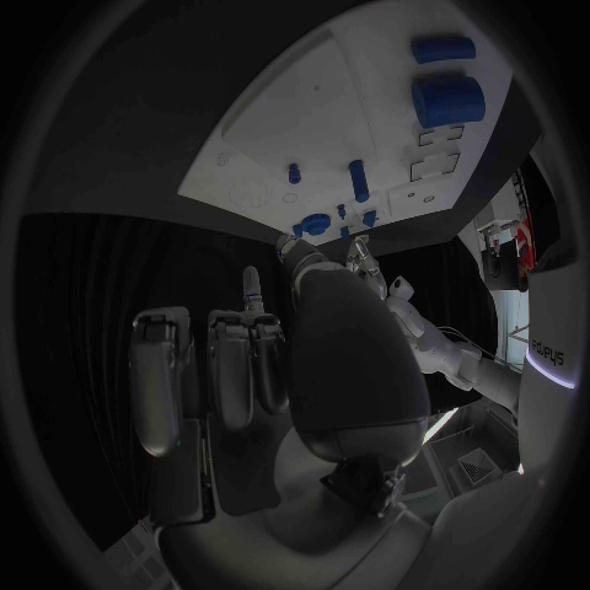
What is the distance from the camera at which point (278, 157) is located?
0.470 ft

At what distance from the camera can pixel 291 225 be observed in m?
0.34

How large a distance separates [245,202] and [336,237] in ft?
0.97

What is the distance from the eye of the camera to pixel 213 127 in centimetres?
11.4

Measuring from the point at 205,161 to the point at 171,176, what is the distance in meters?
0.06

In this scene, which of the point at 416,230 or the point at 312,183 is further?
the point at 416,230

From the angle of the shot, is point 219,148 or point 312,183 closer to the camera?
point 219,148

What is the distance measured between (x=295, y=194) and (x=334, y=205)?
0.09m

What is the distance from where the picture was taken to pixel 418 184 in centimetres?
19.7

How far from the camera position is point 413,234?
1.525 feet

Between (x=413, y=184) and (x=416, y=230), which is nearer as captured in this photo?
(x=413, y=184)

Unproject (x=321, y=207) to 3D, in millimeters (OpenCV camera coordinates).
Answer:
(55, -126, 279)

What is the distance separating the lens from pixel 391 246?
60.9 centimetres

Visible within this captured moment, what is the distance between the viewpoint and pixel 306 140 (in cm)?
12.6

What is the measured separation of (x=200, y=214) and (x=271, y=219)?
129 mm

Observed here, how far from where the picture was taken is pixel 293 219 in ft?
1.03

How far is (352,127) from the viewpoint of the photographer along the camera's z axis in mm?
113

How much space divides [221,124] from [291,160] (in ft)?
0.24

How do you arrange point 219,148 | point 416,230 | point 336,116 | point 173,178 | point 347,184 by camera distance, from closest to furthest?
point 336,116, point 219,148, point 173,178, point 347,184, point 416,230

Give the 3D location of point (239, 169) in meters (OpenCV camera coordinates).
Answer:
(-0.060, -0.117, 0.164)

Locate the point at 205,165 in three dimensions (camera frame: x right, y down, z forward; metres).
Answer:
(-0.094, -0.114, 0.146)

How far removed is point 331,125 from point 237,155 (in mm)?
97

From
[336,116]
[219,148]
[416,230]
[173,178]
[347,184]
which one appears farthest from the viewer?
[416,230]
